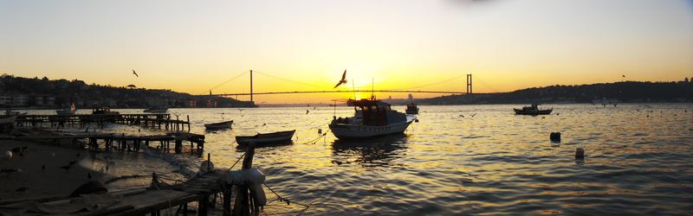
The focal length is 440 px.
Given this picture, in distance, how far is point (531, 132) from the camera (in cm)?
4428

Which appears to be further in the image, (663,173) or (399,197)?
(663,173)

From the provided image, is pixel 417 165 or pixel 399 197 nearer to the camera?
pixel 399 197

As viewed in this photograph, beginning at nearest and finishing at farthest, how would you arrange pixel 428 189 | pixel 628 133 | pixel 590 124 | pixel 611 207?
1. pixel 611 207
2. pixel 428 189
3. pixel 628 133
4. pixel 590 124

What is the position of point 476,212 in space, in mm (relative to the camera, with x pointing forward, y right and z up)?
(12109, 3576, -2887)

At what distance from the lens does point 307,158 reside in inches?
1027

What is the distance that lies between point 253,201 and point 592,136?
33780 mm

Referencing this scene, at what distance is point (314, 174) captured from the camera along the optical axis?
64.6 feet

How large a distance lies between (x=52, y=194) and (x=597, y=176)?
19.3m

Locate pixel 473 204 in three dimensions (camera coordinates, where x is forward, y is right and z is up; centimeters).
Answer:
(1309, 376, -286)

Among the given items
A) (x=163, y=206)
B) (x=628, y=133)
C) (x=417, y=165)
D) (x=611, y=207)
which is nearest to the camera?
(x=163, y=206)

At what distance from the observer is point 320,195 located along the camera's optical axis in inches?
596

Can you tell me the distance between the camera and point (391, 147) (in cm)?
3200

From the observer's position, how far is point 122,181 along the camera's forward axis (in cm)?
1675

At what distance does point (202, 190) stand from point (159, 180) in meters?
3.48

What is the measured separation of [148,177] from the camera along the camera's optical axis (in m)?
17.8

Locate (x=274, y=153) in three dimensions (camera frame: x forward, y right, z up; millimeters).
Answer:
(28969, -4746, -2984)

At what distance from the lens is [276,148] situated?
3259 centimetres

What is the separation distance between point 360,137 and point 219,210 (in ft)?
79.8

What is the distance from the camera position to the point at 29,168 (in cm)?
1762

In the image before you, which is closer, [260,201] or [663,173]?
[260,201]

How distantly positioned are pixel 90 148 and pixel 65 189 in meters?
15.0

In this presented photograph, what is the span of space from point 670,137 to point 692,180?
74.3 feet
